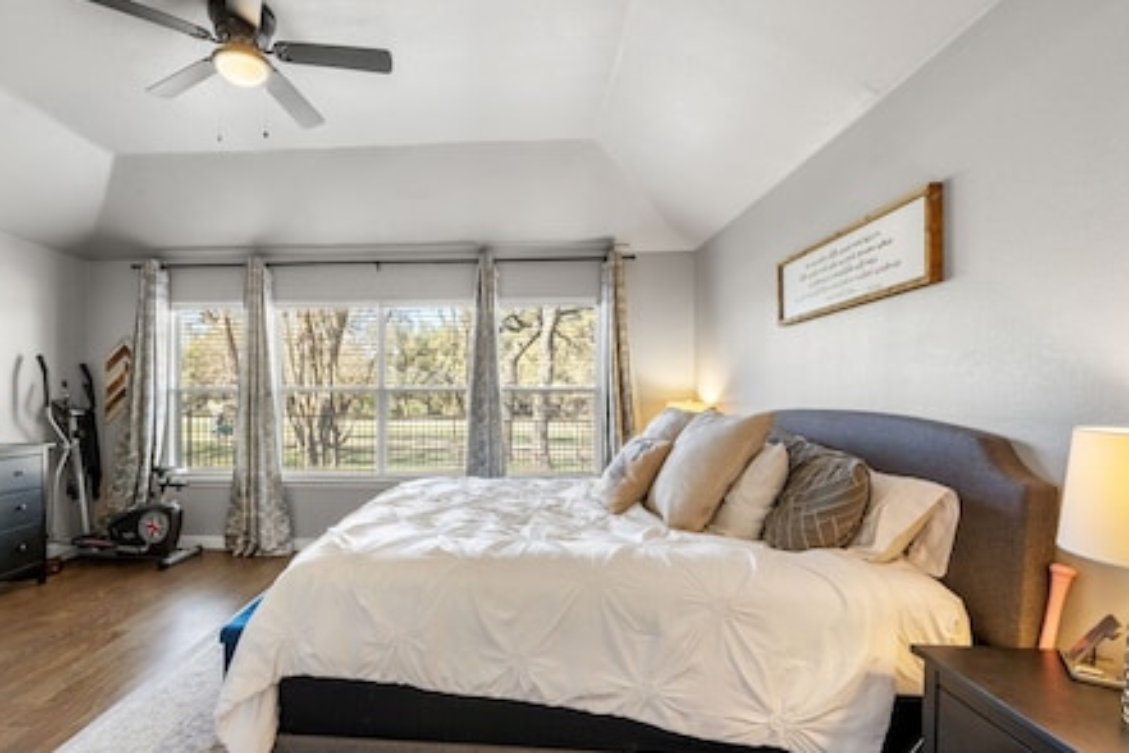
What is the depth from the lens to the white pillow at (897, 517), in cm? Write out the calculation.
Edges: (865, 515), (955, 536)
Physical size across the line of sight ≈ 27.2 cm
Size in the image = sqrt((955 - 865)^2 + (536 - 515)^2) = 92 px
Focal length ≈ 610 px
Distance = focal length * physical size / size in the image = 610 * 27.2 / 92 = 180.3 cm
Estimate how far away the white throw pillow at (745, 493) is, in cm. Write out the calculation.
Edges: (782, 441), (729, 537)
Physical size across the line of sight ≈ 37.8 cm
Size in the image = sqrt((782 - 729)^2 + (537 - 441)^2) = 110 px
Distance = focal length * physical size / size in the image = 610 * 37.8 / 110 = 209.6 cm
